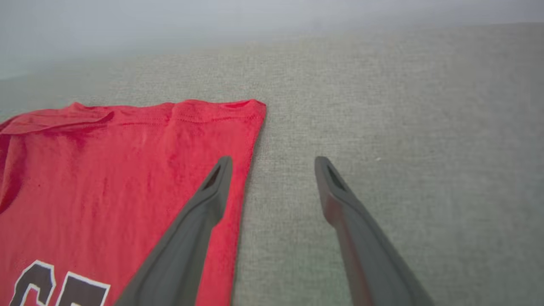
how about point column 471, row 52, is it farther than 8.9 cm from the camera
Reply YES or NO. YES
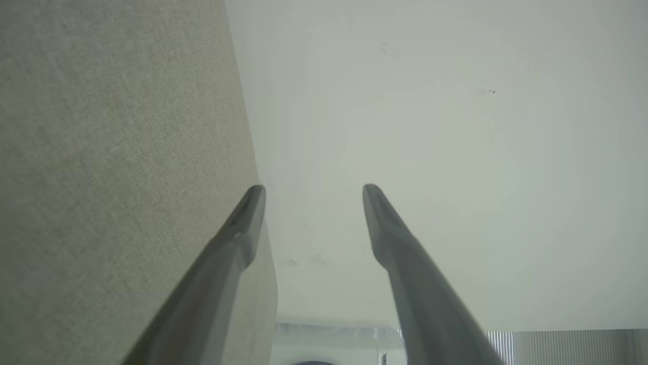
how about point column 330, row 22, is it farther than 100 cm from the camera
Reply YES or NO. NO
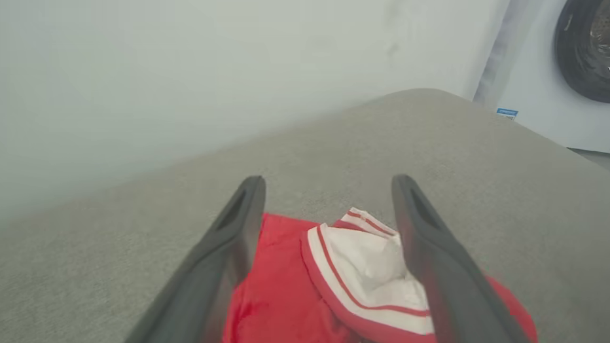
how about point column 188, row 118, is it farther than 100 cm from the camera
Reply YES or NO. NO
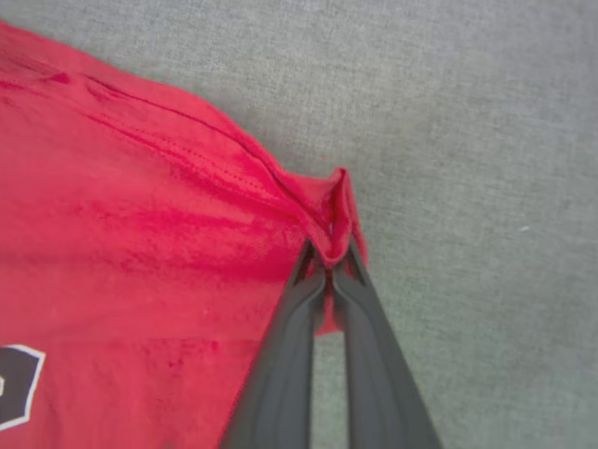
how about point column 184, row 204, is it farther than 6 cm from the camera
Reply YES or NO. YES
